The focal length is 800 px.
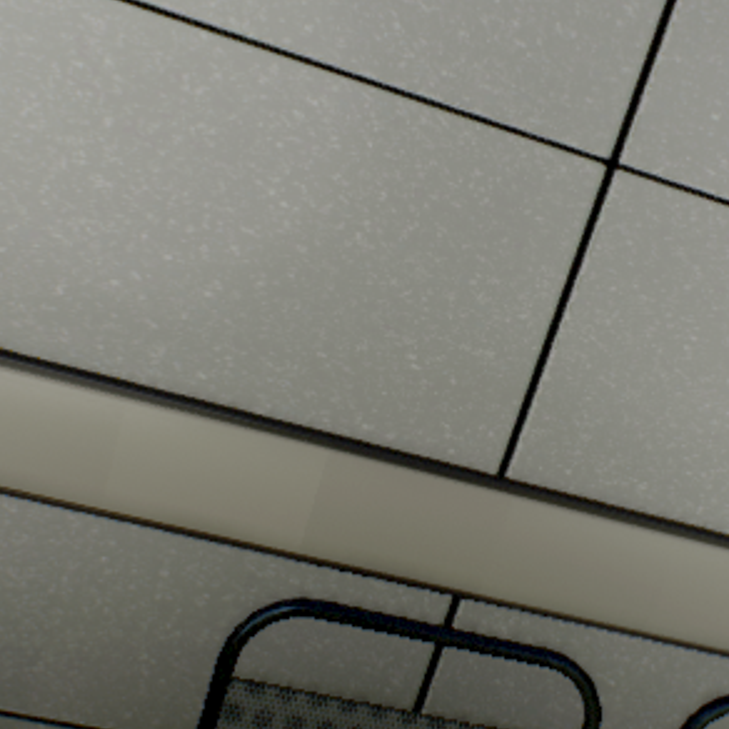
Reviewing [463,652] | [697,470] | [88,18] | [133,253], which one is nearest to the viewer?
[88,18]

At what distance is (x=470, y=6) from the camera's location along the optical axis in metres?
0.90

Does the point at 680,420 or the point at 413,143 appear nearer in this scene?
the point at 413,143

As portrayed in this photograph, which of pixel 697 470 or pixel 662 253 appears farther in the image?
pixel 697 470

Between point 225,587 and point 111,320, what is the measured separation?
0.40m

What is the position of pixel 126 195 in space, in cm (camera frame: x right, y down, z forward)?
(-28, -21, 99)

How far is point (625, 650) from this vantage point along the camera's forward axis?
3.89 ft

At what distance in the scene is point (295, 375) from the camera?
1.06 metres

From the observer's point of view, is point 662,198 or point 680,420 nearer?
point 662,198

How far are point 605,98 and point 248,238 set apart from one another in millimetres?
472

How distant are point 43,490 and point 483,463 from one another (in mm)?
555

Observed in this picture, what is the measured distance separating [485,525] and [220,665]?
388 mm

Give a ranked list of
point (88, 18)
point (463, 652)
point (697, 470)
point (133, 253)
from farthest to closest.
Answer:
point (463, 652) > point (697, 470) > point (133, 253) > point (88, 18)

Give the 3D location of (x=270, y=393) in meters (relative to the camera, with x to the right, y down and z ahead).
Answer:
(-0.11, 0.03, 1.07)

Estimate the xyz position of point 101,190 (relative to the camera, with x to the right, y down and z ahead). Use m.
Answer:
(-0.30, -0.21, 0.99)

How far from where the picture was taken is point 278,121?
0.96 metres

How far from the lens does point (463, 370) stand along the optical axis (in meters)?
1.05

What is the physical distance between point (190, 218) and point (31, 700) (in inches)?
28.7

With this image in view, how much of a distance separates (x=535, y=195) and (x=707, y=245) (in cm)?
24

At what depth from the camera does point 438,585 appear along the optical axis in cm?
110

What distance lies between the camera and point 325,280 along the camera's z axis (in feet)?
3.34

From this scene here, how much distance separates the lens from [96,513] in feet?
3.53

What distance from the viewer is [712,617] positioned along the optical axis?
1.11 m
